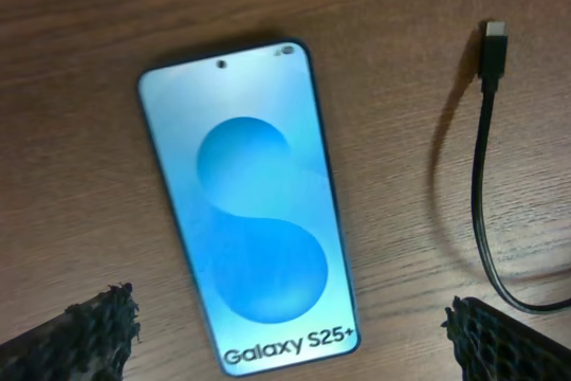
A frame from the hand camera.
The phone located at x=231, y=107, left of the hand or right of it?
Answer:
Left
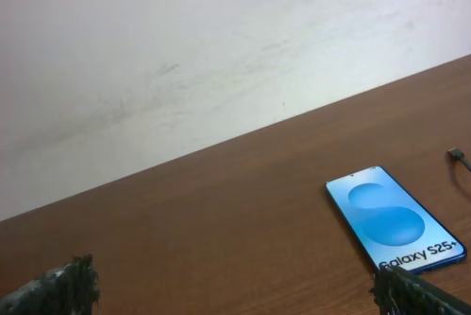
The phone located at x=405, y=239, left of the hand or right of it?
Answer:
Right
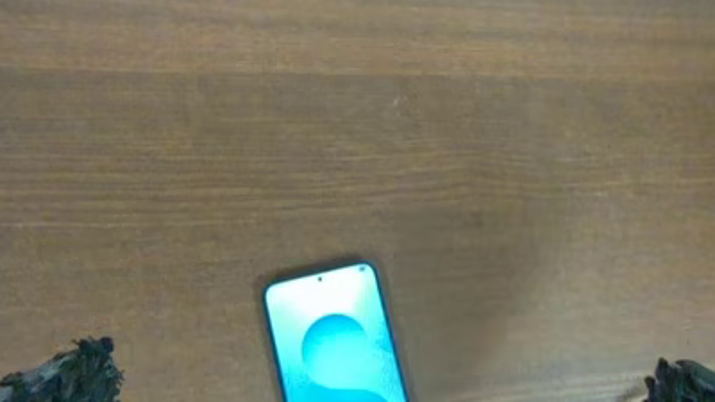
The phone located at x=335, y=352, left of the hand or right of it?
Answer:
Left
